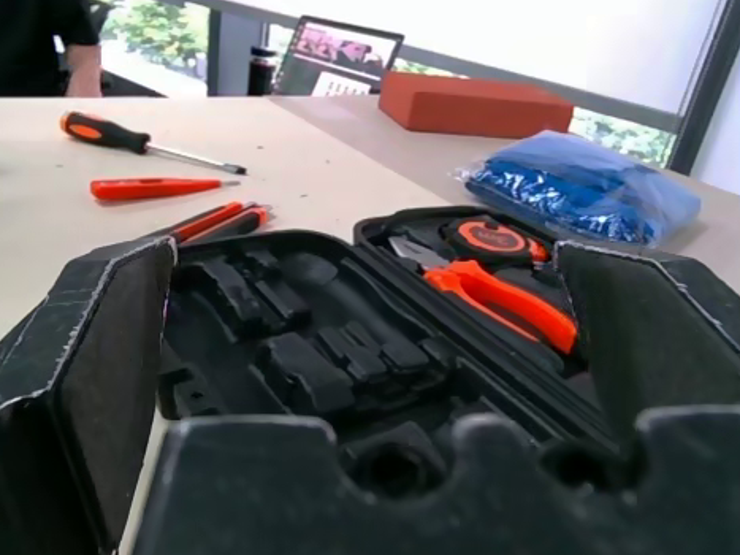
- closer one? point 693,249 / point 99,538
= point 99,538
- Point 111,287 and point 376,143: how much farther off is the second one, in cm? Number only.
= 62.0
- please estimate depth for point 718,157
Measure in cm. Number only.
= 94.0
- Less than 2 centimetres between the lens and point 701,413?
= No.
